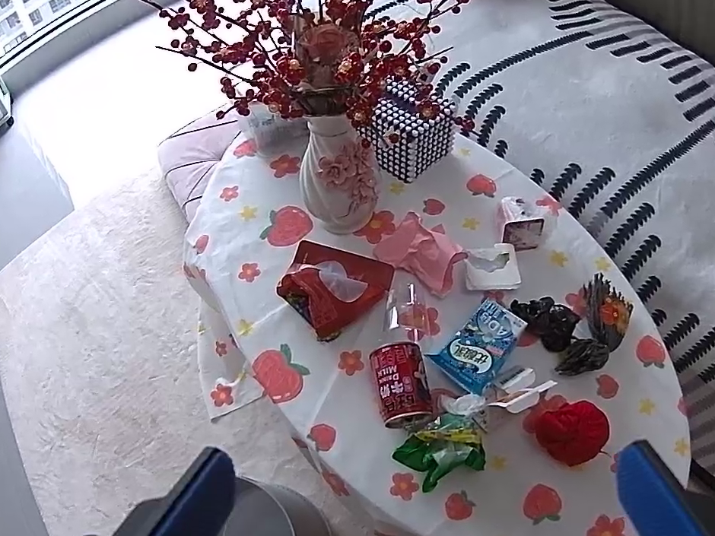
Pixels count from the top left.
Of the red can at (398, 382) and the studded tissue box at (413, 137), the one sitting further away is the studded tissue box.
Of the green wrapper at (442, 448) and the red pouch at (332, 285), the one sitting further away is the red pouch.
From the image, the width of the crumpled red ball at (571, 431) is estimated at 8.2 centimeters.
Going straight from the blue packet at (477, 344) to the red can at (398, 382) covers 11.4 centimeters.
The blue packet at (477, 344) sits 58.1 centimeters from the camera.
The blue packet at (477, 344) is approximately 7.0 centimeters in width.
